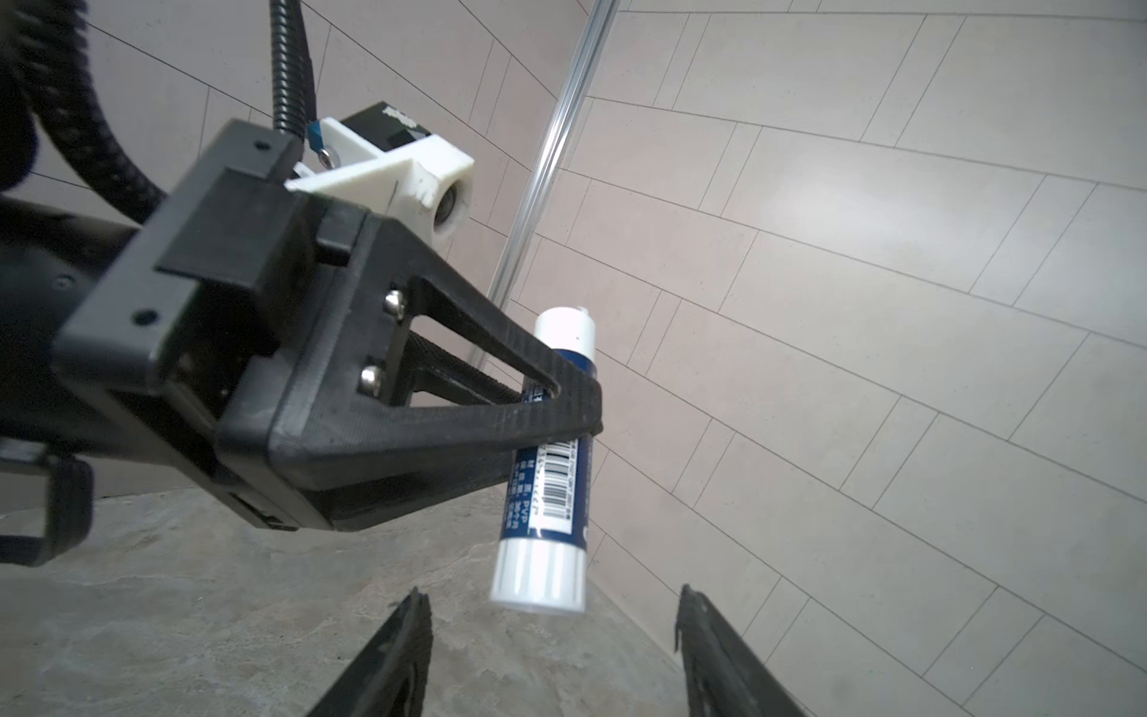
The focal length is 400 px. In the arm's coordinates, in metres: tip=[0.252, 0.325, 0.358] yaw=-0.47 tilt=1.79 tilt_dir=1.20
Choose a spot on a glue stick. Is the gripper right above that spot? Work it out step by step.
Glue stick: pixel (550, 490)
Going straight down, the gripper lands at: (548, 617)
Gap right in the picture ≈ -0.008 m
Gap up in the picture ≈ 0.020 m
Picture right, in the arm's axes = (cos(yaw), sin(yaw)) = (cos(-0.47), sin(-0.47)) = (0.892, -0.453)
Picture up, in the arm's axes = (-sin(yaw), cos(yaw)) = (0.453, 0.892)
Move = gap right × picture right + gap up × picture up = -0.008 × (0.892, -0.453) + 0.020 × (0.453, 0.892) = (0.002, 0.021) m
New position = tip + move = (0.252, 0.325) + (0.002, 0.021) = (0.254, 0.346) m
Distance to move = √(0.002² + 0.021²) = 0.021 m
Lined up (within 0.02 m)? 0.021 ≥ 0.02, so no
